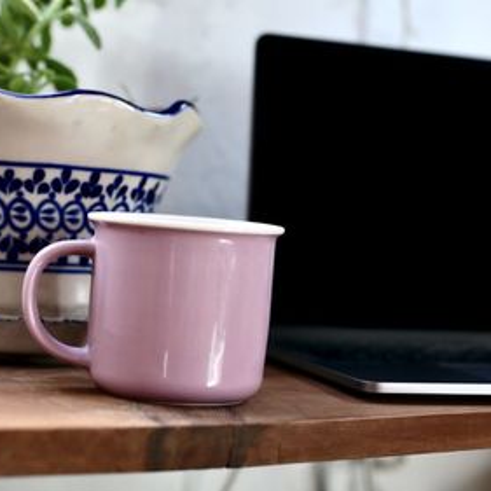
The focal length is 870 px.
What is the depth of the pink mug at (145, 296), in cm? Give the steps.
Edges: (20, 304), (271, 304)
True size ≈ 13.1 cm
Size in the image = 271 - 20 = 251 px
Depth = focal length * true size / size in the image = 870 * 13.1 / 251 = 45.4 cm
